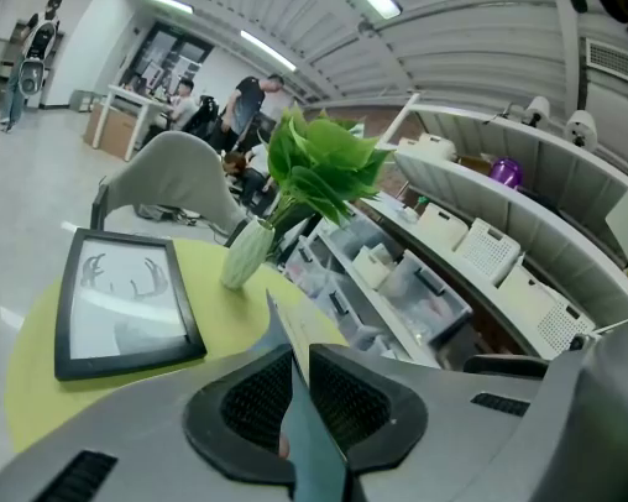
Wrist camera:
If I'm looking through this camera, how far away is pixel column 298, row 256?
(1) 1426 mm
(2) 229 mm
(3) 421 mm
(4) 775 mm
1
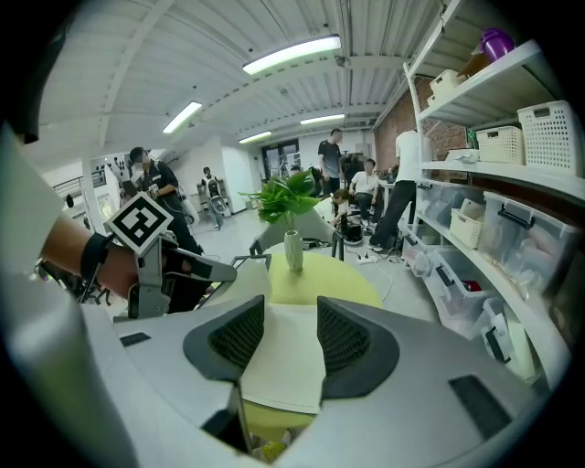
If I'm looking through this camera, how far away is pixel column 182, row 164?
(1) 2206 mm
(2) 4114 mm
2
